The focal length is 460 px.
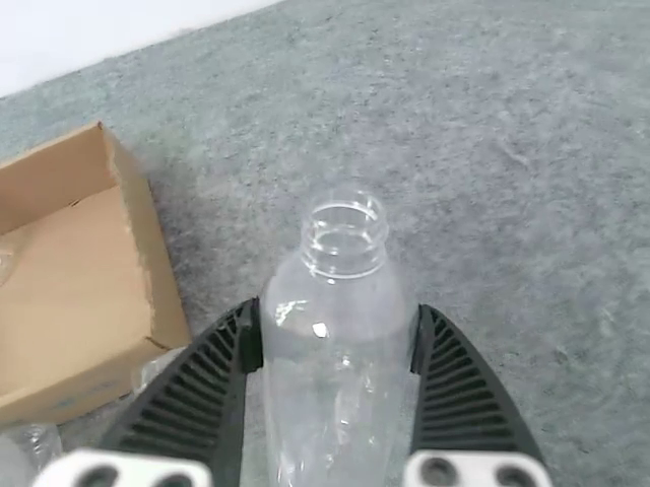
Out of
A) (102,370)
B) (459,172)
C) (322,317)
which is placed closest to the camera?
(322,317)

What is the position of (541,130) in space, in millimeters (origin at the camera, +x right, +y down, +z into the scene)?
(127, -70, 281)

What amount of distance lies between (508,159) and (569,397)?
137 mm

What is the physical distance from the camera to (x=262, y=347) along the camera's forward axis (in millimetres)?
130

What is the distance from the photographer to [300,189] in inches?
11.78

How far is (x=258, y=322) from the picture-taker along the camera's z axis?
5.07 inches

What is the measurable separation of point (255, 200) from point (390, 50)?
14.9 cm

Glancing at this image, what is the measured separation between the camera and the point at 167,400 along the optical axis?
0.09 metres

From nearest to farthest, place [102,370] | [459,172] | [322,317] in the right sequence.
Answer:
[322,317]
[102,370]
[459,172]

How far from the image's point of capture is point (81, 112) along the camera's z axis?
0.37 meters

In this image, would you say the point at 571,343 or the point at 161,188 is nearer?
the point at 571,343

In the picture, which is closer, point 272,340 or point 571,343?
point 272,340

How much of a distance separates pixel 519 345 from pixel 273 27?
30.1 cm

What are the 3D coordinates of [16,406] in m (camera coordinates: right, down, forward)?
(-0.148, 0.076, 0.213)

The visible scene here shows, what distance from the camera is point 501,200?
0.876ft

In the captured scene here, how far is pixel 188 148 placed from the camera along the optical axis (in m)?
0.33

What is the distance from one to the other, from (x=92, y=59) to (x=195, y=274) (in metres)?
0.26

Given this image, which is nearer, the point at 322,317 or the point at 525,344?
the point at 322,317

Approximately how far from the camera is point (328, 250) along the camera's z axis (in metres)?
0.12

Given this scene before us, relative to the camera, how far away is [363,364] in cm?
12.5

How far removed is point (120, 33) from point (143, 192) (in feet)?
0.62

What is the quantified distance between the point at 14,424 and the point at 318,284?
20.8 cm

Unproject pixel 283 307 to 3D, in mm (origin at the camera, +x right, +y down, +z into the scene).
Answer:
(-14, 17, 124)
